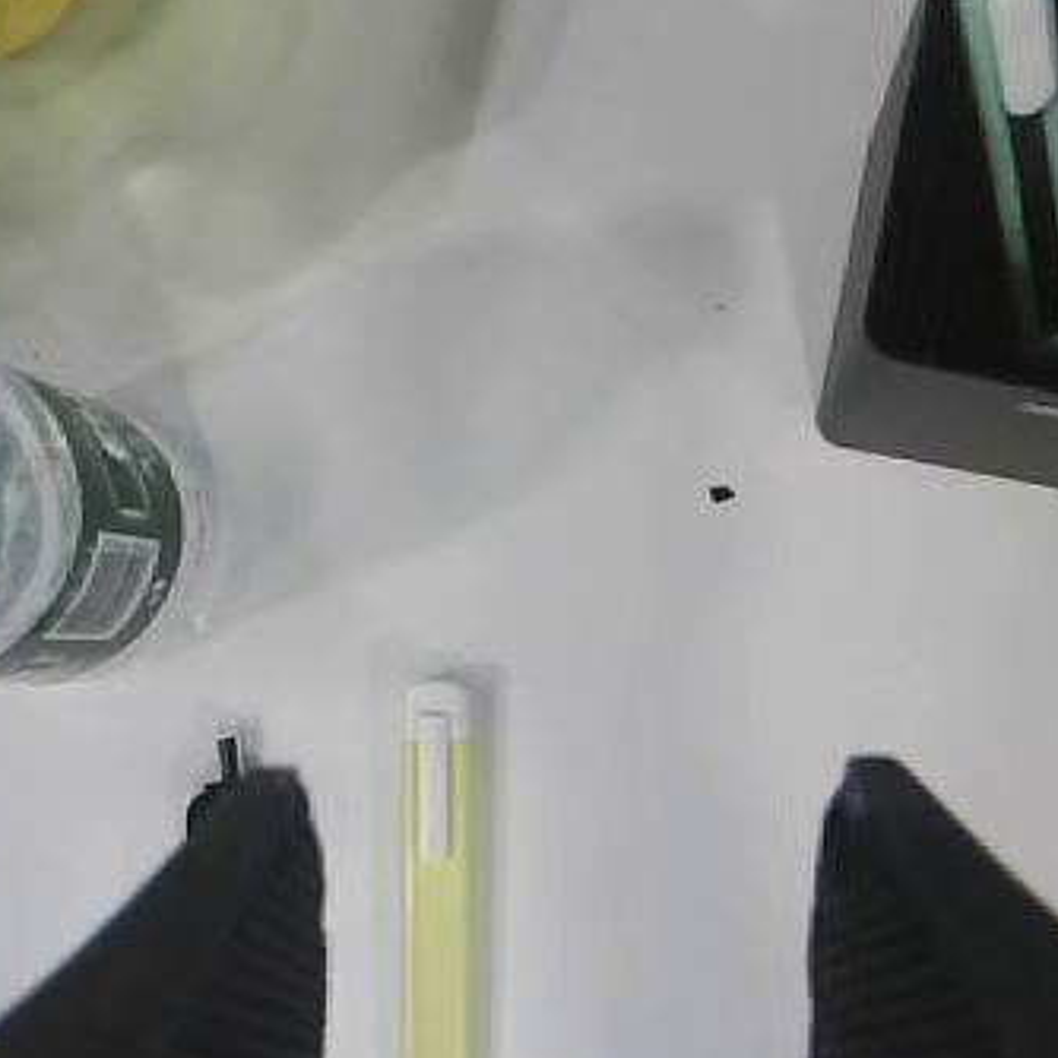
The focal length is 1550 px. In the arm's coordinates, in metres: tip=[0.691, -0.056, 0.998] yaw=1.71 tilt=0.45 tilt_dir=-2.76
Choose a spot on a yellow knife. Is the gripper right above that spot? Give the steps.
Yellow knife: pixel (441, 1002)
Going straight down, the gripper lands at: (652, 609)
Error right in the picture ~ -0.045 m
Error up in the picture ~ -0.081 m
Picture right, in the arm's axes = (cos(yaw), sin(yaw)) = (cos(1.71), sin(1.71)) = (-0.139, 0.990)
Picture up, in the arm's axes = (-sin(yaw), cos(yaw)) = (-0.990, -0.139)
Move = error right * picture right + error up * picture up = -0.045 * (-0.139, 0.990) + (-0.081) * (-0.990, -0.139) = (0.086, -0.033) m
Goal = tip + move = (0.691, -0.056) + (0.086, -0.033) = (0.777, -0.089) m
Distance to move = sqrt(0.086**2 + (-0.033)**2) = 0.092 m
Lined up (within 0.02 m)? 0.092 >= 0.02, so no
